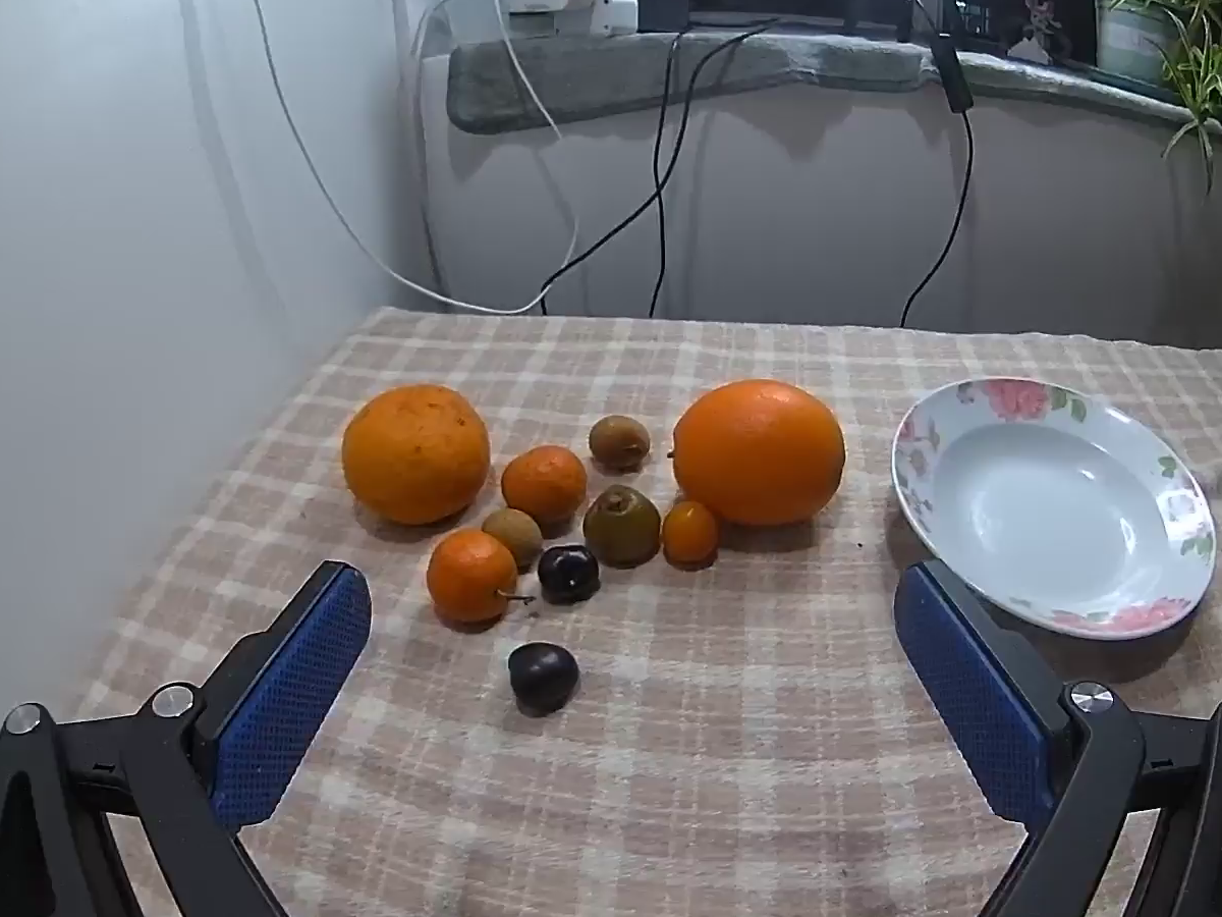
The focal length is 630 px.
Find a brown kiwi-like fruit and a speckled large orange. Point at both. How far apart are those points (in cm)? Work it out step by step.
Brown kiwi-like fruit: at (621, 523), depth ≈ 26.1 cm
Speckled large orange: at (757, 448), depth ≈ 25.4 cm
Offset across the image ≈ 6.5 cm
Depth offset = 26.1 - 25.4 = 0.7 cm
Total distance = √(offset across the image² + depth offset²) = √(6.5² + 0.7²) = 6.5 cm
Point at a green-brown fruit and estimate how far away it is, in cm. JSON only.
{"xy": [513, 527], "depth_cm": 26.4}
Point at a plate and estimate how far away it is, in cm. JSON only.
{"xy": [1051, 499], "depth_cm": 26.9}
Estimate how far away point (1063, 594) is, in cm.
21.9
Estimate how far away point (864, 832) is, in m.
0.156
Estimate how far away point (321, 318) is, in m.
0.431
